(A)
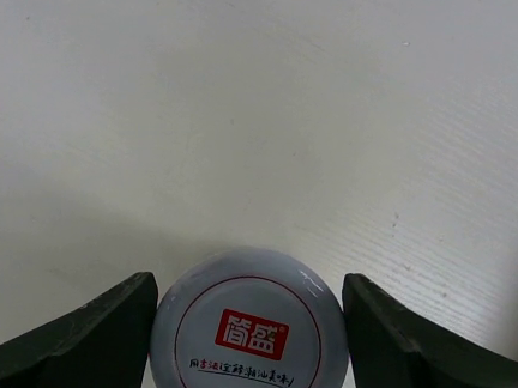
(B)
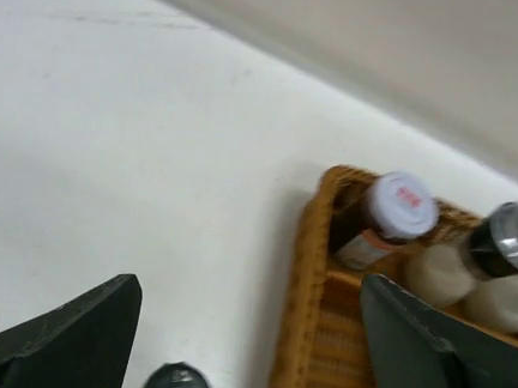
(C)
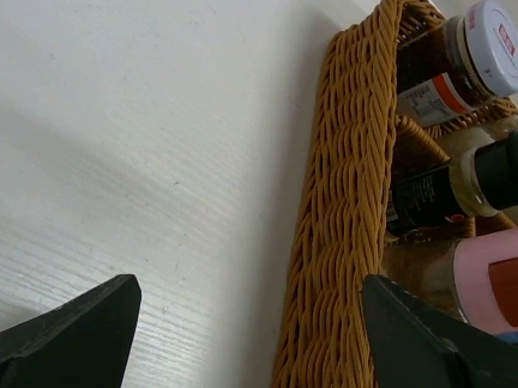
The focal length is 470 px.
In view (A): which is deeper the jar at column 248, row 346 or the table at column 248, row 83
The farther one is the table.
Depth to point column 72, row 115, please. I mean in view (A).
I'd estimate 10.0 in.
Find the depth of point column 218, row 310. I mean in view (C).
Roughly 8.8 in.
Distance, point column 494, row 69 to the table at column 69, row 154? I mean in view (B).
Just about 19.2 in.
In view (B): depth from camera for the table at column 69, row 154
The camera is 16.8 in from the table at column 69, row 154.
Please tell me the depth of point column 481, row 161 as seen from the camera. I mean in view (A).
Estimated at 9.9 in.
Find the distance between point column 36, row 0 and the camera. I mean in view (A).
The camera is 10.4 in from point column 36, row 0.
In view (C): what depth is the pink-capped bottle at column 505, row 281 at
Approximately 7.7 in.
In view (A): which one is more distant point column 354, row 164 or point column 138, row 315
That would be point column 354, row 164.
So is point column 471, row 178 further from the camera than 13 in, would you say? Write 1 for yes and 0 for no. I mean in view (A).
0
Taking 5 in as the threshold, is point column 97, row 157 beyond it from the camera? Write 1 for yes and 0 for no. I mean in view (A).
1
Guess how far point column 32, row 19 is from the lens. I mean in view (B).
19.2 in from the camera.
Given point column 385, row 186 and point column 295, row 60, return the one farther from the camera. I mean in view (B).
Point column 295, row 60, I'd say.
